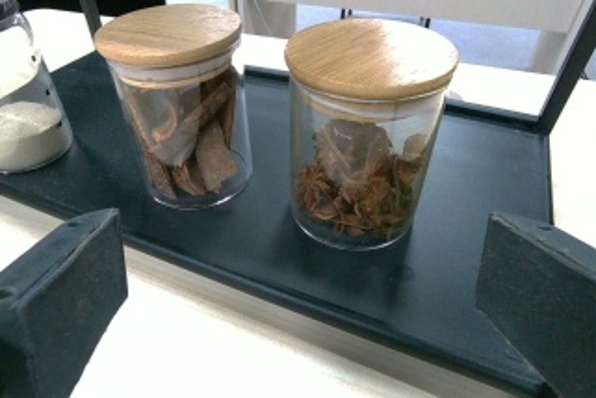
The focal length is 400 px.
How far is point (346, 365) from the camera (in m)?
0.17
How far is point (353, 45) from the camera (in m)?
0.17
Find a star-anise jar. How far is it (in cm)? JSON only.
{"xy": [372, 66], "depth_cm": 15.0}
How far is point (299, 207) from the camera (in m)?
0.20
